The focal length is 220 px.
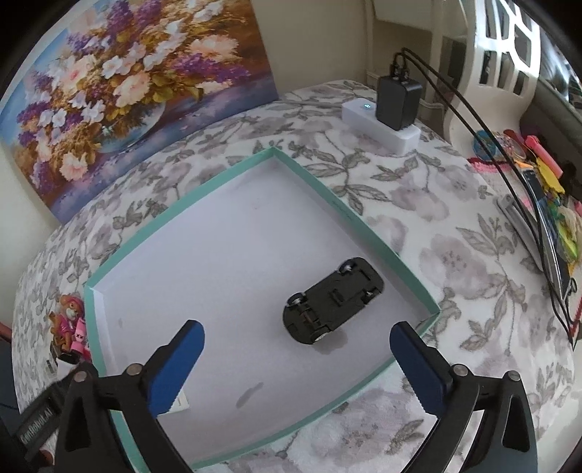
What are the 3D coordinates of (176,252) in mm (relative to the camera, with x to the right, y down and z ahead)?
(-128, -4, 218)

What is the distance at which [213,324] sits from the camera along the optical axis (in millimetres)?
178

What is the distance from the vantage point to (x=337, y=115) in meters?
0.30

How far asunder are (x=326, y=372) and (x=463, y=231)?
196 mm

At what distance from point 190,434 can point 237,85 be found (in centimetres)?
49.6

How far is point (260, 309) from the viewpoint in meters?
0.18

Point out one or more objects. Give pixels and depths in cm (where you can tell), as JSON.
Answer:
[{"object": "black toy car", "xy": [333, 300], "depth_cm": 15.2}, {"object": "box", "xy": [320, 189], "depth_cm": 20.1}, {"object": "flower painting", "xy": [127, 91]}, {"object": "white chair", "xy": [491, 73]}, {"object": "black charger", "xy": [398, 100], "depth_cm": 19.0}, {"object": "white power strip", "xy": [404, 136], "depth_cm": 22.6}]

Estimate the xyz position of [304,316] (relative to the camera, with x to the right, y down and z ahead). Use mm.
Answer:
(7, 41, 150)

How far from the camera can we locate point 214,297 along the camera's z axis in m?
0.19

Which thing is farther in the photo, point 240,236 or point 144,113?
point 144,113

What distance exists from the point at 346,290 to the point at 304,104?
0.35 m

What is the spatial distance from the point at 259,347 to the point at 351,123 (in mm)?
309

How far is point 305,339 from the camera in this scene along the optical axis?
5.63 inches

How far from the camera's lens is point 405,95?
0.18 meters

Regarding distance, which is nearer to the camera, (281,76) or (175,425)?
(175,425)

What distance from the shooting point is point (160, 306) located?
0.631 feet

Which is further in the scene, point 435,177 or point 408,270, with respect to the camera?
point 435,177

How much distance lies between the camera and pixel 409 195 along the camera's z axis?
0.21 m
